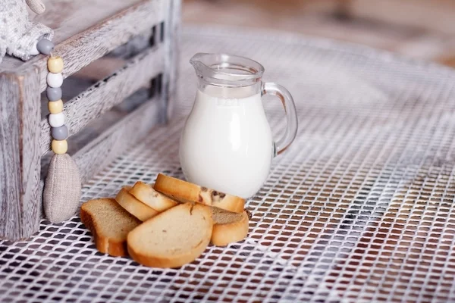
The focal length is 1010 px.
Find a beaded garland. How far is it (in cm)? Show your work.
Pixel: (60, 161)
Edge pixels: (49, 40), (63, 220)
Size in the image = √((63 − 49)² + (220 − 40)²) = 181 px
Physical size ≈ 16.1 cm
Distance from the camera = focal length × physical size ÷ size in the image = 1010 × 16.1 ÷ 181 = 89.8 cm
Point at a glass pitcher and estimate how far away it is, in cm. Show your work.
Pixel: (232, 126)
Edge pixels: (230, 194), (235, 56)
Size in the image = √((235 − 230)² + (194 − 56)²) = 138 px
Physical size ≈ 12.9 cm
Distance from the camera = focal length × physical size ÷ size in the image = 1010 × 12.9 ÷ 138 = 94.4 cm
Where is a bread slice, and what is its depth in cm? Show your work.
Pixel: (197, 194)
Edge pixels: (155, 182), (243, 207)
Size in the image = √((243 − 155)² + (207 − 182)²) = 91 px
Physical size ≈ 8.2 cm
Distance from the camera = focal length × physical size ÷ size in the image = 1010 × 8.2 ÷ 91 = 91.0 cm
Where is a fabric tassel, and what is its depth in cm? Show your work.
Pixel: (61, 188)
Edge pixels: (58, 222), (65, 154)
Size in the image = √((65 − 58)² + (222 − 154)²) = 68 px
Physical size ≈ 6.1 cm
Distance from the camera = focal length × physical size ÷ size in the image = 1010 × 6.1 ÷ 68 = 90.6 cm
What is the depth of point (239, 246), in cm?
88.3
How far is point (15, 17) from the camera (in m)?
0.856
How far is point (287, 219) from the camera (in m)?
0.933
